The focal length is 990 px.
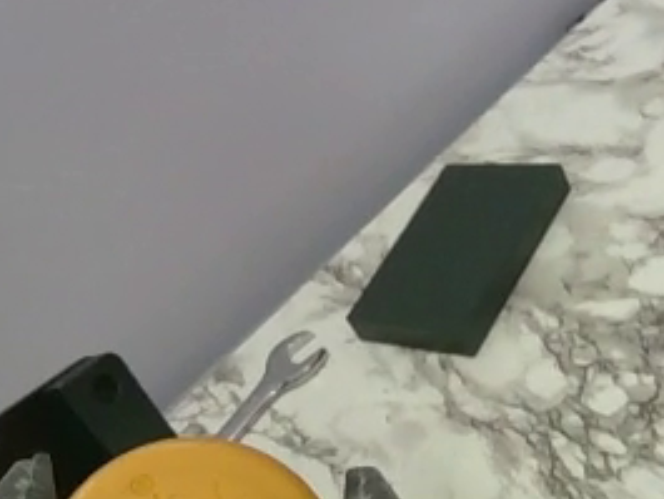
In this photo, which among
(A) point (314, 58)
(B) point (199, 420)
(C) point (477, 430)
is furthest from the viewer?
(A) point (314, 58)

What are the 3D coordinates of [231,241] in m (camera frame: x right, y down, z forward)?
(-0.083, -0.005, 0.810)

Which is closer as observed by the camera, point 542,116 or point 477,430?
point 477,430

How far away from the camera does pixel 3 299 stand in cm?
71.7

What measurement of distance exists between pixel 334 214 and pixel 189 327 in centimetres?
16.0

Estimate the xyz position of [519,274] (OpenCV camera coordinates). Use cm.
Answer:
(12.8, 1.9, 69.0)

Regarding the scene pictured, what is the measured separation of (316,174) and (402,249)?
138 mm

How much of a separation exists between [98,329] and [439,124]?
35.1 cm

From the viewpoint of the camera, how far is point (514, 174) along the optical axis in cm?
73.4

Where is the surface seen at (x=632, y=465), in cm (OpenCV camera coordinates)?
(16.4, 11.8, 54.0)

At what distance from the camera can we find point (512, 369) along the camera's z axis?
0.631 m

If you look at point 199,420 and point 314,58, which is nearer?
point 199,420

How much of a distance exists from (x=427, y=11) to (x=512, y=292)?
28.7 centimetres

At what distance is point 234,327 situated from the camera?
834 mm

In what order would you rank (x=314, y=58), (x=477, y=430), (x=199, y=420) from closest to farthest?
(x=477, y=430)
(x=199, y=420)
(x=314, y=58)

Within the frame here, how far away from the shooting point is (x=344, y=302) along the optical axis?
0.759m

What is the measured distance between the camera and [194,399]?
762 mm

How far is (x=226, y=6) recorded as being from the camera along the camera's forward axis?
2.469 feet

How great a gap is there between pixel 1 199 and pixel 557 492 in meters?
0.427

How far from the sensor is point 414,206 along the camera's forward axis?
0.806 m

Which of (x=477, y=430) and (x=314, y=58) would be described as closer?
(x=477, y=430)

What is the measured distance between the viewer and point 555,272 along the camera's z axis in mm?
678

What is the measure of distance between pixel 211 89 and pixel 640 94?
12.75 inches
